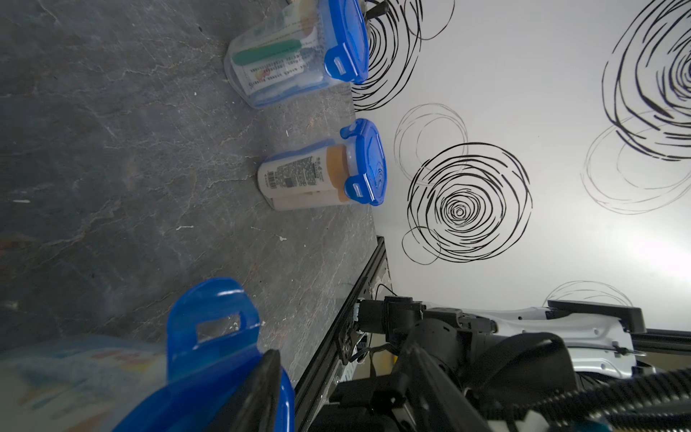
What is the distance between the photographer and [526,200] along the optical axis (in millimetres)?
615

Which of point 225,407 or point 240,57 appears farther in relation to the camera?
point 240,57

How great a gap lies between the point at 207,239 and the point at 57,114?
0.126 metres

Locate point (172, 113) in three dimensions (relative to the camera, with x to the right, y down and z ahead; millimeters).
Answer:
(-152, -88, 215)

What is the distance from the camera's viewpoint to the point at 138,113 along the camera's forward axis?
0.191m

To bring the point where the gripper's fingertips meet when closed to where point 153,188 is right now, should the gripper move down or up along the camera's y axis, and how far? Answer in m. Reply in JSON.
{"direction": "up", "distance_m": 0.074}

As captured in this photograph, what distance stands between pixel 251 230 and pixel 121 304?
0.439ft

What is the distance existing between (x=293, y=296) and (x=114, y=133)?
0.255 m

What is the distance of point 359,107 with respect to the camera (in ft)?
2.281

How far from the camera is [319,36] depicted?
0.221 meters

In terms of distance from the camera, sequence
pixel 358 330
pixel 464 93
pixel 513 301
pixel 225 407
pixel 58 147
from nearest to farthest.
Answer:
pixel 225 407, pixel 58 147, pixel 358 330, pixel 464 93, pixel 513 301

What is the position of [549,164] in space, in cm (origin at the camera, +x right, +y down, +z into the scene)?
(49.4, -12.3, 57.8)

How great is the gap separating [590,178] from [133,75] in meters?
0.825

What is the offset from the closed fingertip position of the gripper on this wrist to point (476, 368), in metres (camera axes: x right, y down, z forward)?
(0.104, 0.059, 0.093)

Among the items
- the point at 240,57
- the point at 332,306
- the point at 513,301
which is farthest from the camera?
the point at 513,301

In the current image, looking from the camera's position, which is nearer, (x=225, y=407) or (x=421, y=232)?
(x=225, y=407)

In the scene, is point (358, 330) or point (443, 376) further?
point (358, 330)

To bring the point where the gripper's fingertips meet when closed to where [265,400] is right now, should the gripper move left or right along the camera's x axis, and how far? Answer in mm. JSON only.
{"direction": "left", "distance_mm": 24}

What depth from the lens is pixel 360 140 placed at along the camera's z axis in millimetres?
237

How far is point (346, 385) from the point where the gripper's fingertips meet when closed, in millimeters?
92

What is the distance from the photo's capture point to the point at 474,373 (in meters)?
0.188

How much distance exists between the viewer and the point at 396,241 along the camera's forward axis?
77.2 centimetres

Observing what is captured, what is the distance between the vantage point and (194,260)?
0.730ft

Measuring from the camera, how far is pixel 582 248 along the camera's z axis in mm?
603

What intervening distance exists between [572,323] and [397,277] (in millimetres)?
538

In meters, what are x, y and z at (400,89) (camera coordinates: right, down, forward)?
(0.152, -0.325, 0.645)

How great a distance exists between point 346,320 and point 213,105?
0.395m
